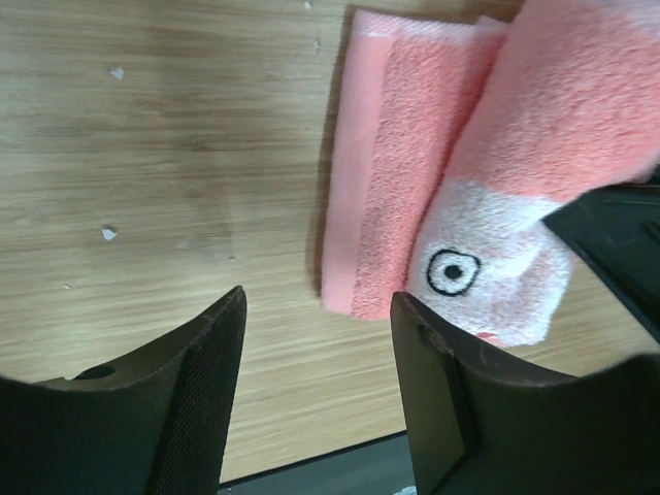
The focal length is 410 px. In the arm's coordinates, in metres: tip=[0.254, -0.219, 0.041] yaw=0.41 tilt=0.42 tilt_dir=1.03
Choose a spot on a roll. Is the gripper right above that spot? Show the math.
Roll: pixel (535, 145)
Where the gripper would land: (298, 252)
Gap right in the picture ≈ 0.061 m
Gap up in the picture ≈ 0.057 m
Picture right, in the arm's axes = (cos(yaw), sin(yaw)) = (cos(0.41), sin(0.41)) = (0.917, 0.399)
Picture up, in the arm's axes = (-sin(yaw), cos(yaw)) = (-0.399, 0.917)
Move = gap right × picture right + gap up × picture up = 0.061 × (0.917, 0.399) + 0.057 × (-0.399, 0.917) = (0.033, 0.077) m
Goal = tip + move = (0.254, -0.219) + (0.033, 0.077) = (0.287, -0.142) m
Distance to move = √(0.033² + 0.077²) = 0.084 m
Lined up (within 0.02 m)? 0.084 ≥ 0.02, so no
